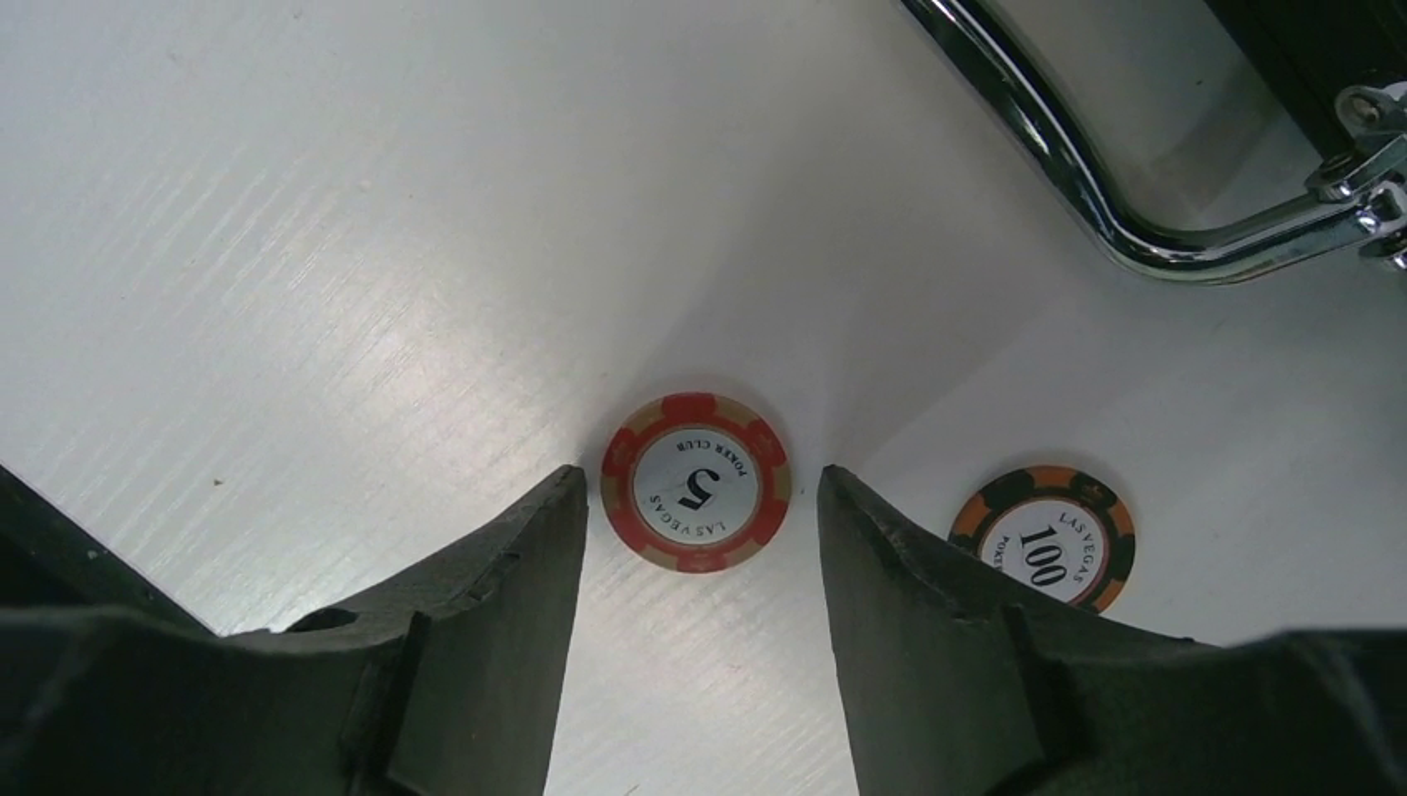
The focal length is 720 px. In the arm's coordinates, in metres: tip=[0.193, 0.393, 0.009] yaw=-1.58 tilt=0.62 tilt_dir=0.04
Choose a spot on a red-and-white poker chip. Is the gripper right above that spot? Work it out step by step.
Red-and-white poker chip: pixel (696, 471)
Spot straight below the gripper: (702, 475)
Error right in the image: about -0.002 m
Error up in the image: about 0.001 m
Image right, in the arm's axes = (cos(yaw), sin(yaw)) = (cos(-1.58), sin(-1.58)) = (-0.009, -1.000)
Image up, in the arm's axes = (-sin(yaw), cos(yaw)) = (1.000, -0.009)
Move = error right * image right + error up * image up = -0.002 * (-0.009, -1.000) + 0.001 * (1.000, -0.009) = (0.001, 0.002) m
Target = tip + move = (0.193, 0.393) + (0.001, 0.002) = (0.194, 0.395) m
Length of the move = sqrt(0.001^2 + 0.002^2) = 0.002 m
Lined up (within 0.02 m)? 0.002 < 0.02, so yes
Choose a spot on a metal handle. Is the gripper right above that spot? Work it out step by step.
Metal handle: pixel (1346, 214)
Spot straight below the gripper: (702, 475)
Error right in the image: about 0.101 m
Error up in the image: about 0.054 m
Image right, in the arm's axes = (cos(yaw), sin(yaw)) = (cos(-1.58), sin(-1.58)) = (-0.009, -1.000)
Image up, in the arm's axes = (-sin(yaw), cos(yaw)) = (1.000, -0.009)
Move = error right * image right + error up * image up = 0.101 * (-0.009, -1.000) + 0.054 * (1.000, -0.009) = (0.053, -0.101) m
Target = tip + move = (0.193, 0.393) + (0.053, -0.101) = (0.246, 0.292) m
Length of the move = sqrt(0.053^2 + (-0.101)^2) = 0.114 m
Lined up (within 0.02 m)? 0.114 >= 0.02, so no
